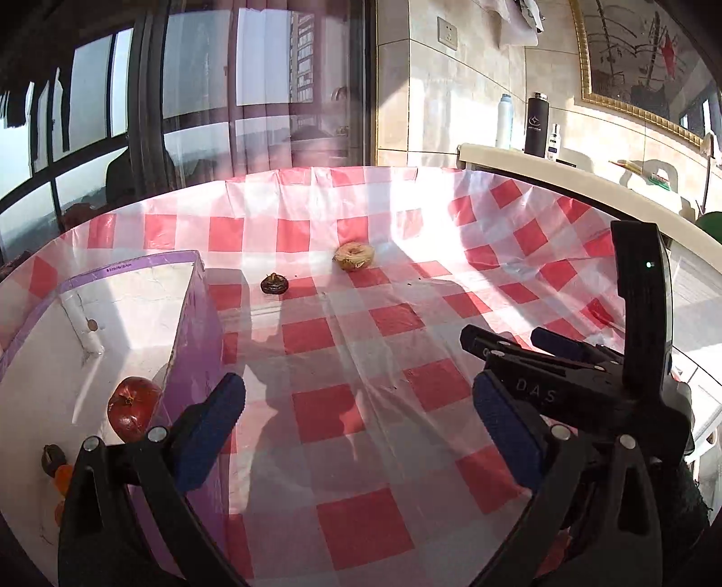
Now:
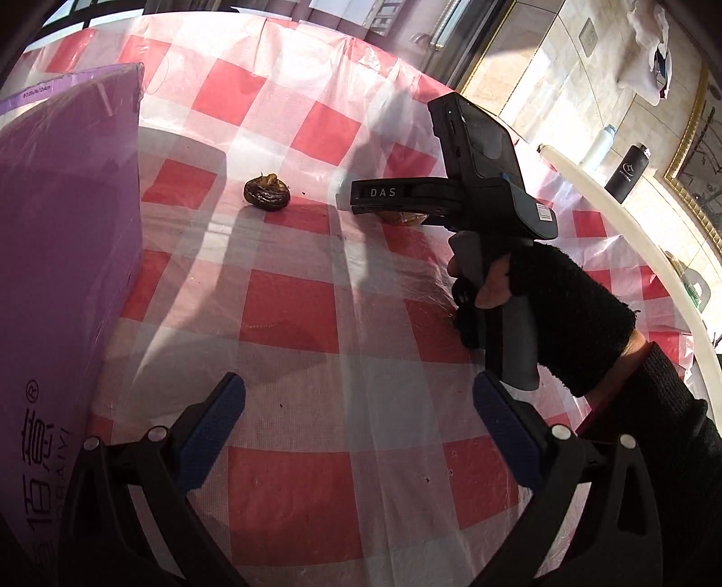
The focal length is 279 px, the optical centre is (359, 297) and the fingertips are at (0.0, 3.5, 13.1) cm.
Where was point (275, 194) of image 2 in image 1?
[279, 283]
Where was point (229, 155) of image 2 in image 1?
[243, 270]
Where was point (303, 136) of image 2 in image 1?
[281, 242]
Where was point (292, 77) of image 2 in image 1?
[258, 211]
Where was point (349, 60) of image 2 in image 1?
[283, 185]
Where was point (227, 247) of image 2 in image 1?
[264, 319]
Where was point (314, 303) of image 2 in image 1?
[317, 329]
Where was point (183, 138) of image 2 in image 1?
[213, 269]
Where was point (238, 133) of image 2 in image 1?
[243, 256]
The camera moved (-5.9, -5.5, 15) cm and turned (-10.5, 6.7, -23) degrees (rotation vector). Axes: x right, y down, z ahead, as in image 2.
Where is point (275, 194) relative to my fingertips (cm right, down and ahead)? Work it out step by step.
Match in image 1: (279, 283)
Lens distortion: too large to triangulate
Estimated depth ≈ 21.1 cm
Right of the camera ≈ -6.9 cm
Down from the camera ≈ -8.5 cm
Offset = (right, down, depth) − fingertips = (-6.9, -8.5, 21.1) − (0.0, 3.5, 13.1) = (-6.9, -12.0, 8.0) cm
Between the fingers? no
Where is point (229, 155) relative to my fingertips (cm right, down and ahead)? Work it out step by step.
Match in image 1: (243, 270)
Lens distortion: too large to triangulate
Estimated depth ≈ 22.3 cm
Right of the camera ≈ -12.6 cm
Down from the camera ≈ -13.7 cm
Offset = (right, down, depth) − fingertips = (-12.6, -13.7, 22.3) − (0.0, 3.5, 13.1) = (-12.6, -17.2, 9.2) cm
Between the fingers? no
